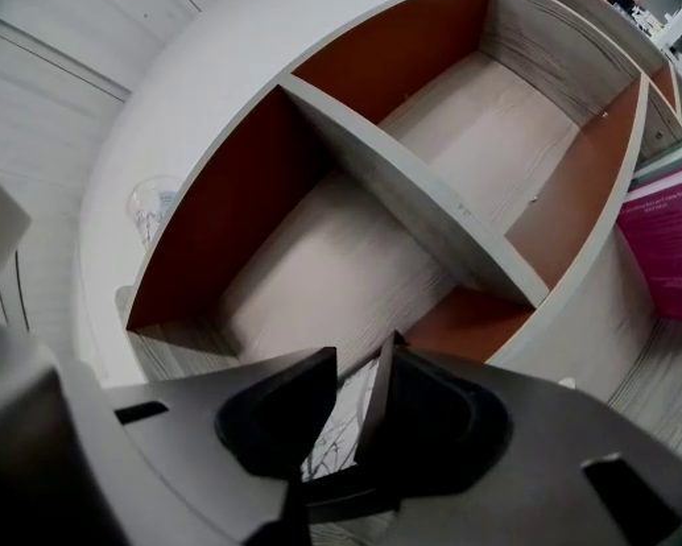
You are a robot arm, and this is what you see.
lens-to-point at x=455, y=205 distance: 7.5 cm
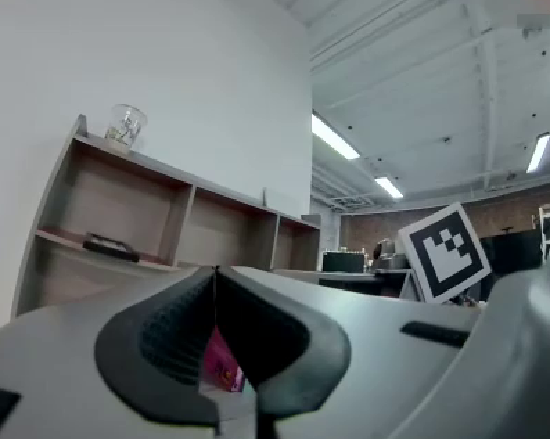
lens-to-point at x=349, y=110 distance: 242.6 cm
